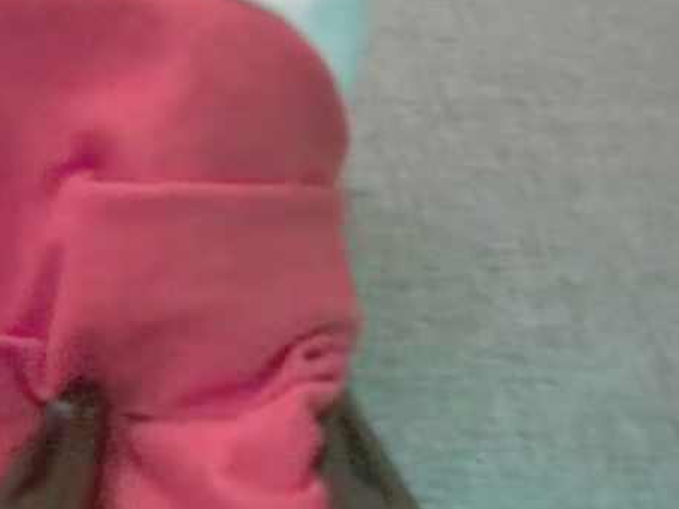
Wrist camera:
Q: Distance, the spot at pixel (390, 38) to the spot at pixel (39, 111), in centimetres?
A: 8.7 centimetres
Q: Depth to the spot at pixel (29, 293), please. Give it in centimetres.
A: 9.6 centimetres
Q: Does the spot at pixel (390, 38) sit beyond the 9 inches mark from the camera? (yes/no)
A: no
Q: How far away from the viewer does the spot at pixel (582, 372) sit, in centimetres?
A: 11.4 centimetres
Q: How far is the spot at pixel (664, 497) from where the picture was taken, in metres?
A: 0.103 metres
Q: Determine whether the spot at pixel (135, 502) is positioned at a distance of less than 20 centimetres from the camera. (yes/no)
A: yes
